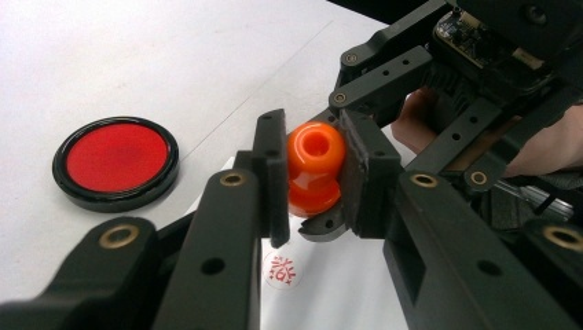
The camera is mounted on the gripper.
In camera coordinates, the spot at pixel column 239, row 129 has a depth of 235 millimeters.
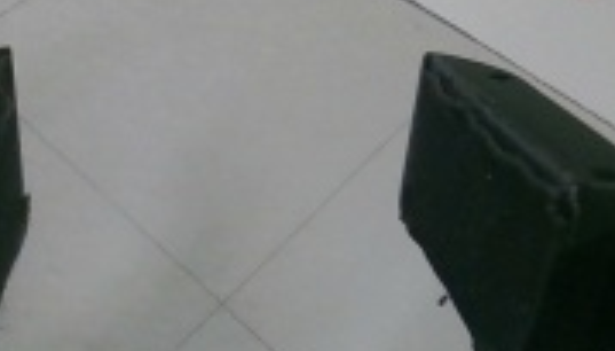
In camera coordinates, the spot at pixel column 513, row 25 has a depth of 219 millimeters.
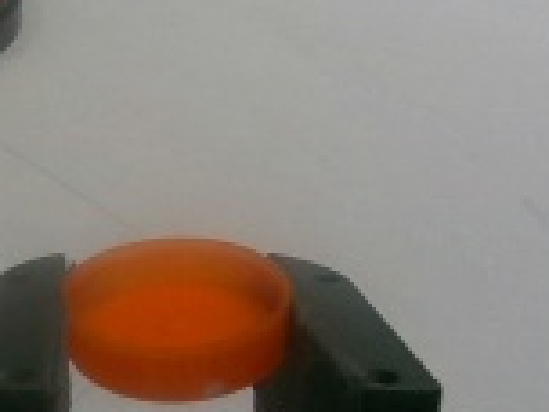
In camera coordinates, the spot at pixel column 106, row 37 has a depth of 261 millimeters.
